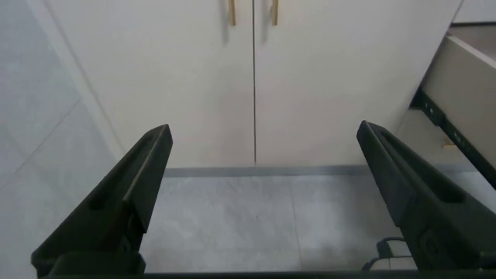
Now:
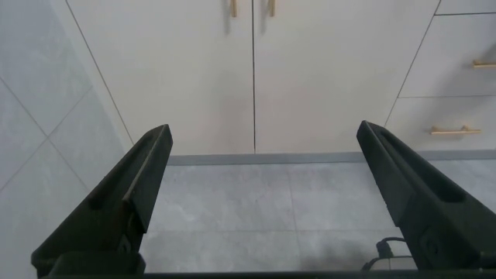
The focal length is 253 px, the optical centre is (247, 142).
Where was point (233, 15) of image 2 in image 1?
[232, 24]
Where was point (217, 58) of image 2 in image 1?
[215, 68]
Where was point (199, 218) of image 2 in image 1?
[196, 234]
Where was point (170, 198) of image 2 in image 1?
[165, 213]
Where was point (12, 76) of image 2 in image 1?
out of view
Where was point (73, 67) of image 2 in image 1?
[59, 78]
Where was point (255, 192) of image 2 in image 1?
[255, 206]
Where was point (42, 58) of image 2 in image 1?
[22, 70]
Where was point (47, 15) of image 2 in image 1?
[28, 23]
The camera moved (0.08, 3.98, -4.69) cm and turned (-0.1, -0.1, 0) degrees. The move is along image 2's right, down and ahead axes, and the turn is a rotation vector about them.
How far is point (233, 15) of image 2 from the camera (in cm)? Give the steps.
Match in image 1: (232, 24)
Lens distortion: small
Without the rotation = (232, 24) rotated by (0.1, 0.1, 0) degrees = (232, 23)
Shift in y = 23 − 15 = 8 px, too small to triangulate
Estimated depth ≈ 54.0 cm
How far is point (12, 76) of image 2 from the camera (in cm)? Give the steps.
Match in image 1: out of view, so can't triangulate
Estimated depth ≈ 45.8 cm
